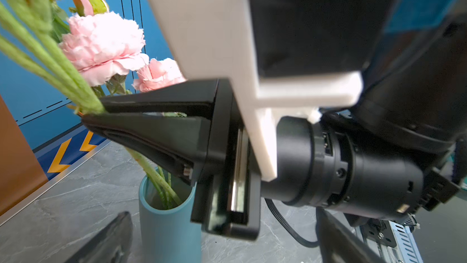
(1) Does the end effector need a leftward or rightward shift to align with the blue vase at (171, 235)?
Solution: left
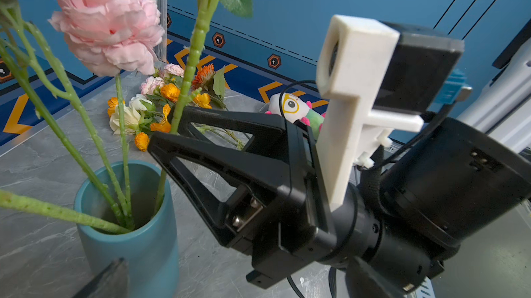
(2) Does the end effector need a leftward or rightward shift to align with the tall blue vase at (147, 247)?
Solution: left
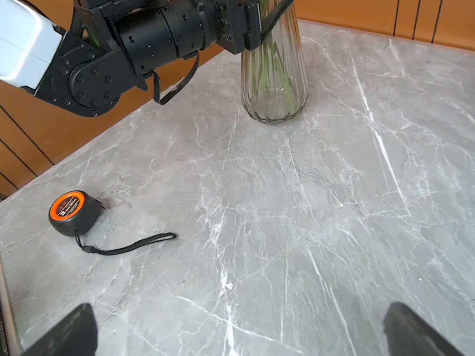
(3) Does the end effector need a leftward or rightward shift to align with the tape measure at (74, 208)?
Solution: left
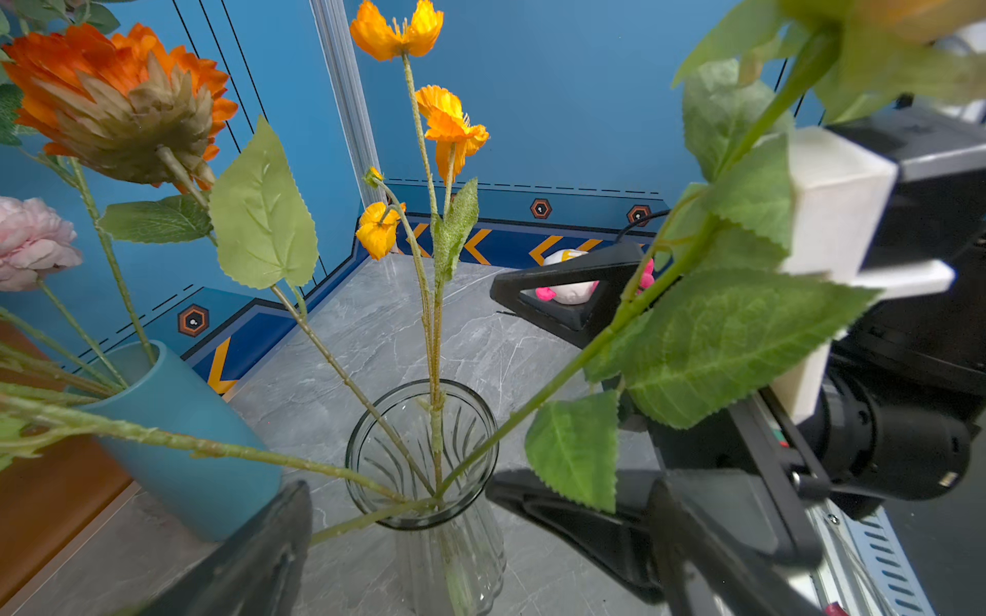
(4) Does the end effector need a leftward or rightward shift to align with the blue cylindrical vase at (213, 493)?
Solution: left
